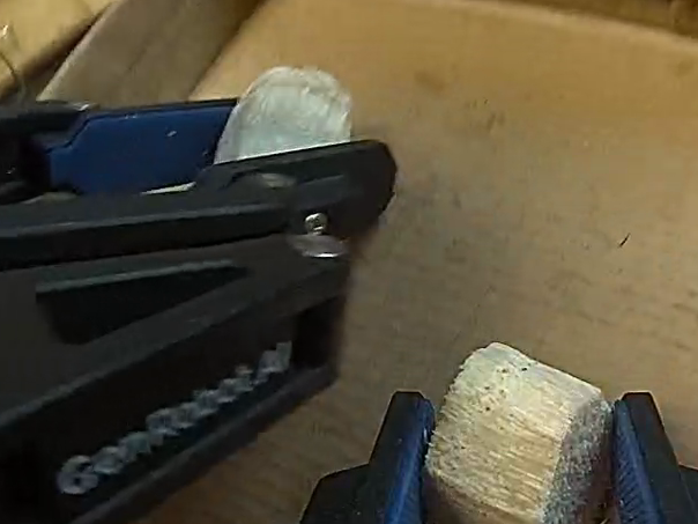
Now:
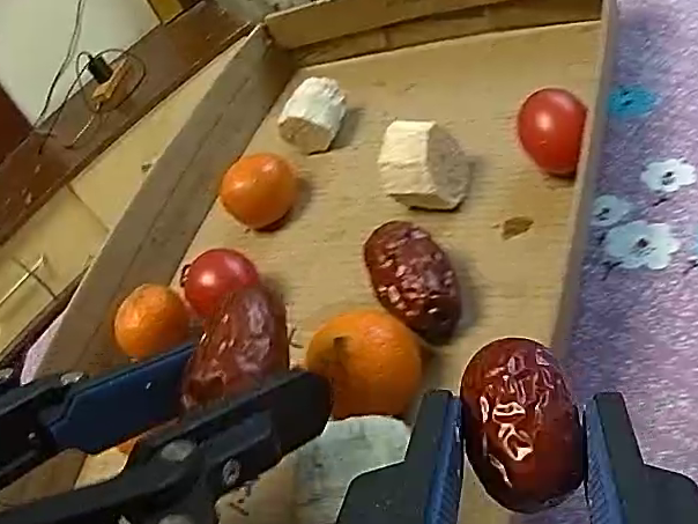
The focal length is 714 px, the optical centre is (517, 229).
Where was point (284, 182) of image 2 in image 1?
hidden
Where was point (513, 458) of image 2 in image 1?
moved
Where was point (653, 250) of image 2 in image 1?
out of view
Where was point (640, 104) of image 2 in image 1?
out of view
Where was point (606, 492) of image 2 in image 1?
on the gripper
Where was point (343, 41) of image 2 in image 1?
out of view
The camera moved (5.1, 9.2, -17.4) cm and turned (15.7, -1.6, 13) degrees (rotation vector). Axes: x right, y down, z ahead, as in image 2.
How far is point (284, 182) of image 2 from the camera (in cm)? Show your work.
In image 1: hidden, so can't triangulate
Estimated depth ~ 29.4 cm
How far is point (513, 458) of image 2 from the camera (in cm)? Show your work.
In image 1: it moved, so can't triangulate
Estimated depth ~ 11.0 cm
